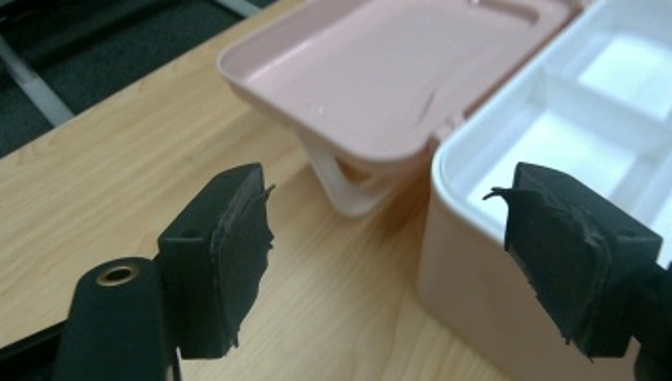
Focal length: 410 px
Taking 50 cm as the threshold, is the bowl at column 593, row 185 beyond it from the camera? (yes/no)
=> I can't spot any bowl.
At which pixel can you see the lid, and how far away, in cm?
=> column 385, row 61, 29 cm
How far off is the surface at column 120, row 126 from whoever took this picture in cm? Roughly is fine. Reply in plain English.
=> From where the picture was taken, the surface at column 120, row 126 is about 40 cm away.
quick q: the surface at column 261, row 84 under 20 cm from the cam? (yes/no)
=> no
